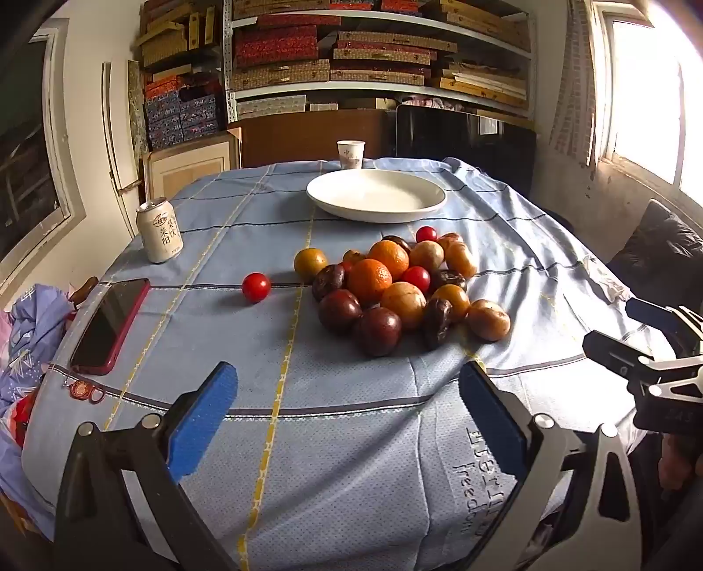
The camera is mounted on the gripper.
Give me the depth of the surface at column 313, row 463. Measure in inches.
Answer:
Approximately 5.4 inches.
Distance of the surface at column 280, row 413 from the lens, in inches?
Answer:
Approximately 6.7 inches.
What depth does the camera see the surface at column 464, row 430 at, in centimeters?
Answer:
Approximately 14.5 centimeters.
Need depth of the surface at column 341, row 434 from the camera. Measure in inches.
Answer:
Approximately 6.1 inches.
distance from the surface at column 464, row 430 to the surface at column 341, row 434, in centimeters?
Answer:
Approximately 7.9 centimeters.
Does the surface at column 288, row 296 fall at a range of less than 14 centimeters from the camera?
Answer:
No.
